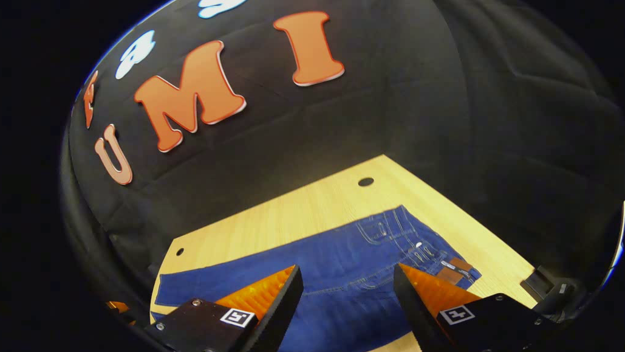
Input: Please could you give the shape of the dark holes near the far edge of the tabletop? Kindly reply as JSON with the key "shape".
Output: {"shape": "round"}
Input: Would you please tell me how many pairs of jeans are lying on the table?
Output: There is one pair of jeans on the table.
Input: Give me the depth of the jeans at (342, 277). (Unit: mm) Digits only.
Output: 335
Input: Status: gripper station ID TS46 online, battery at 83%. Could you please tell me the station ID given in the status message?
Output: TS46
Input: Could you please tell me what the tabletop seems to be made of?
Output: Light-coloured wood
